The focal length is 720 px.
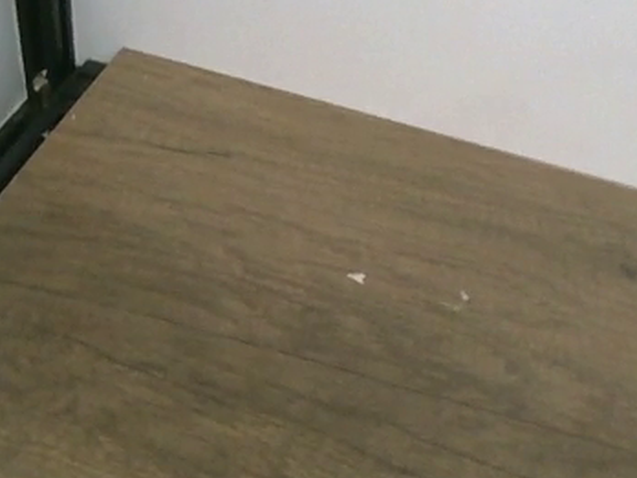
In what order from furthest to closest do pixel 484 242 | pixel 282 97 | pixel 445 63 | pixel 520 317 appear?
pixel 282 97 → pixel 445 63 → pixel 484 242 → pixel 520 317

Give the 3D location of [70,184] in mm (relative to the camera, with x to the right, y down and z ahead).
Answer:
(-150, -33, 429)

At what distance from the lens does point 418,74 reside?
50.8 centimetres

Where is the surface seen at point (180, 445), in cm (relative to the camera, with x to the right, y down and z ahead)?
(-6.3, 9.4, 32.0)

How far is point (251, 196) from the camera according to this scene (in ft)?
1.473

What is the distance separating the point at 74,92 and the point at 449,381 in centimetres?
34.1

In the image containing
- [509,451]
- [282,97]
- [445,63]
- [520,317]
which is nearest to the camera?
[509,451]

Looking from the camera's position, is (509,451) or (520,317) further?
(520,317)

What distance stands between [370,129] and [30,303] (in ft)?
0.882

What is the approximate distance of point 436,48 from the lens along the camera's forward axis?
493 mm

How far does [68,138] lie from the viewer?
0.458 m

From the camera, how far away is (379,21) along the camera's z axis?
1.603 ft

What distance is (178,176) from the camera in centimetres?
45.0

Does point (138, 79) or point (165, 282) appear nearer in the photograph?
point (165, 282)

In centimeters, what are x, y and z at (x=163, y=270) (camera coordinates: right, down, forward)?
(-8.6, 1.7, 39.4)

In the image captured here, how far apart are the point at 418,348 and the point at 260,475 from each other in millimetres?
115

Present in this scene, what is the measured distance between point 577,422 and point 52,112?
39.4cm

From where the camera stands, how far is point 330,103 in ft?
1.756

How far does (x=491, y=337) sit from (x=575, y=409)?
57mm

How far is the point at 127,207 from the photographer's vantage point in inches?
16.66

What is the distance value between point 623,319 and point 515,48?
7.35 inches

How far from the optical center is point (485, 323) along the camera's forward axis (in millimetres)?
407

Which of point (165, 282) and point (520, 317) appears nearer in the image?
point (165, 282)
